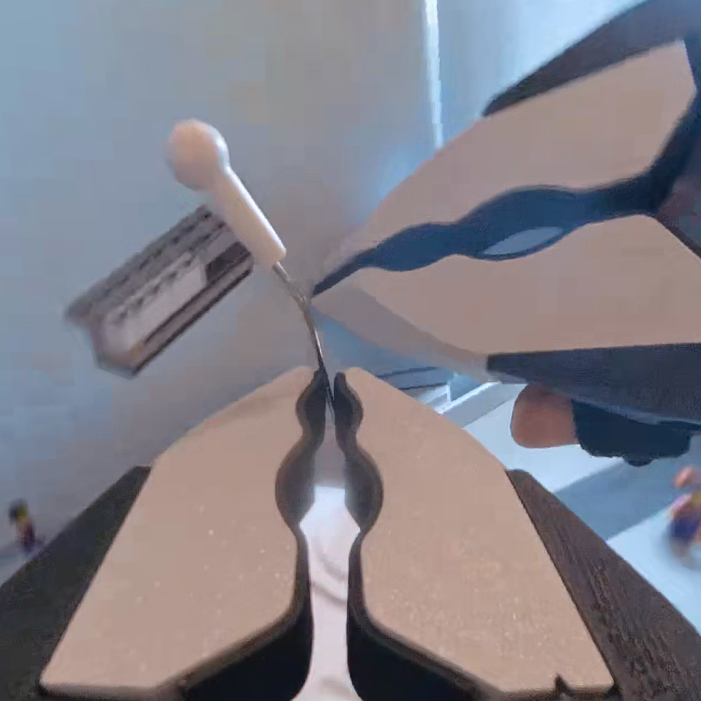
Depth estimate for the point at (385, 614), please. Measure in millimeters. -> 69 millimeters.
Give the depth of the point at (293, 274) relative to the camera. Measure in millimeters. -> 150 millimeters.
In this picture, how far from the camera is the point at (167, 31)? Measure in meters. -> 0.117 meters.
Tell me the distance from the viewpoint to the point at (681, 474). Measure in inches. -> 16.4 inches.
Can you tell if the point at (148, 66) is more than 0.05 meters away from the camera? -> Yes.
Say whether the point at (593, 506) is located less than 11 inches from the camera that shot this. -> No.
